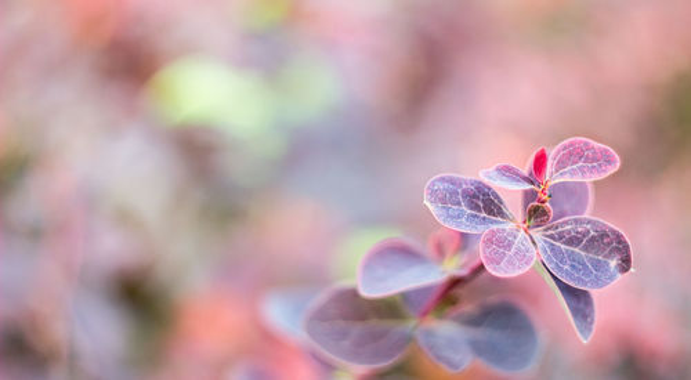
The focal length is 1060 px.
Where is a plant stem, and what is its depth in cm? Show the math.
Position in the image: (451, 286)
Endpoints: (418, 315), (481, 263)
Apparent size = sqrt((481 - 418)^2 + (315 - 263)^2) = 82 px
Real size ≈ 1.6 cm
Distance = focal length * real size / apparent size = 1060 * 1.6 / 82 = 20.7 cm
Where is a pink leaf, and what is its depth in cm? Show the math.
Position in the image: (582, 160)
Endpoints: (550, 162), (618, 158)
Apparent size = sqrt((618 - 550)^2 + (162 - 158)^2) = 68 px
Real size ≈ 1.2 cm
Distance = focal length * real size / apparent size = 1060 * 1.2 / 68 = 18.7 cm
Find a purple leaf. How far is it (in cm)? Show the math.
Position in the image: (481, 337)
Endpoints: (416, 339), (536, 337)
Apparent size = sqrt((536 - 416)^2 + (339 - 337)^2) = 120 px
Real size ≈ 2.5 cm
Distance = focal length * real size / apparent size = 1060 * 2.5 / 120 = 22.1 cm
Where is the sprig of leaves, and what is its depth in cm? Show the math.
Position in the image: (466, 252)
Endpoints: (317, 348), (618, 166)
Apparent size = sqrt((618 - 317)^2 + (348 - 166)^2) = 352 px
Real size ≈ 6.8 cm
Distance = focal length * real size / apparent size = 1060 * 6.8 / 352 = 20.5 cm
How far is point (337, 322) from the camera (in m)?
0.217
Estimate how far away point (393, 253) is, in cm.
21.3
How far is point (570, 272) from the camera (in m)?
0.183
